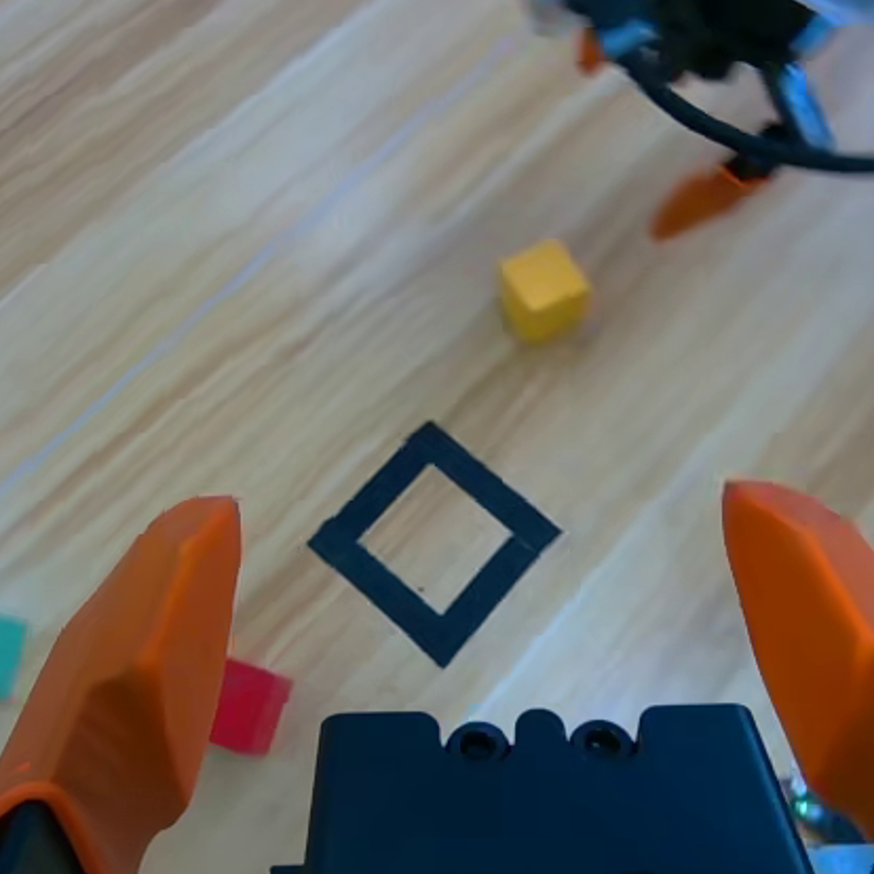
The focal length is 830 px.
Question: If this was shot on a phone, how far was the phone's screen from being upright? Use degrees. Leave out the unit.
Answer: 68

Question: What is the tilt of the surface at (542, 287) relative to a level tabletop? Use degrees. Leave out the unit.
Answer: 2

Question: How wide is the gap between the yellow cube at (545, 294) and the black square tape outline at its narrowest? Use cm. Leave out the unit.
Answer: 7.2

